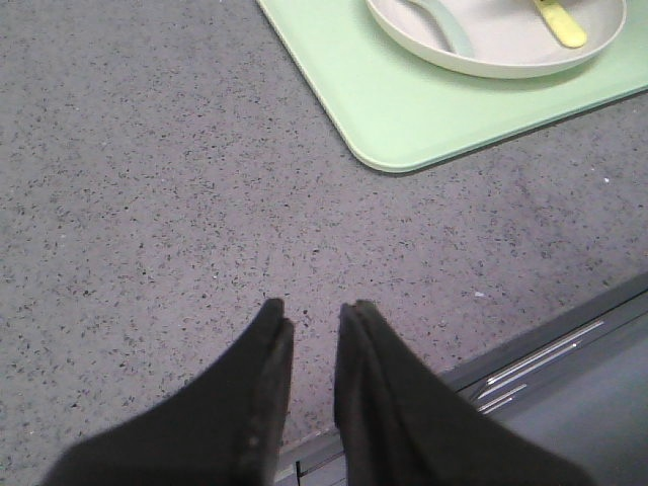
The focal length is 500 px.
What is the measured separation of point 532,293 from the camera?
29.9 cm

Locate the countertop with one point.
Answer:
(152, 203)

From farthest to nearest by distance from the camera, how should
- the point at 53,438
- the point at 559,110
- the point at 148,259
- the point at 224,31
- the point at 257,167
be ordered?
the point at 224,31
the point at 559,110
the point at 257,167
the point at 148,259
the point at 53,438

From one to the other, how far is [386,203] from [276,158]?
0.09m

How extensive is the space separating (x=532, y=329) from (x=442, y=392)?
23.0cm

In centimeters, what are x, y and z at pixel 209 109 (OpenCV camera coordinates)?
(-8.9, -8.5, 38.1)

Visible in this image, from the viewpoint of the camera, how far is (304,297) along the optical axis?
29.4 centimetres

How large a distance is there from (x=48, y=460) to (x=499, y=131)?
0.34 meters

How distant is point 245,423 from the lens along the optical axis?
0.225ft

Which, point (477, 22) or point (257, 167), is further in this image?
point (477, 22)

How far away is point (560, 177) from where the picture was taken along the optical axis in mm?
350

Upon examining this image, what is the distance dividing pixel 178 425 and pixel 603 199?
0.34 m

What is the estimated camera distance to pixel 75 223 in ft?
1.05

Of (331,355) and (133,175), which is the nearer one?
(331,355)

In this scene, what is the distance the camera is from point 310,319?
11.26 inches

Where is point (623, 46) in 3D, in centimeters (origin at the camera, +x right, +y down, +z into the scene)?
(25.7, -15.0, 43.0)

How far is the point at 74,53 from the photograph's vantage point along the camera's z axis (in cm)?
41.5

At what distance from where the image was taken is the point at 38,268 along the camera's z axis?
0.30 meters
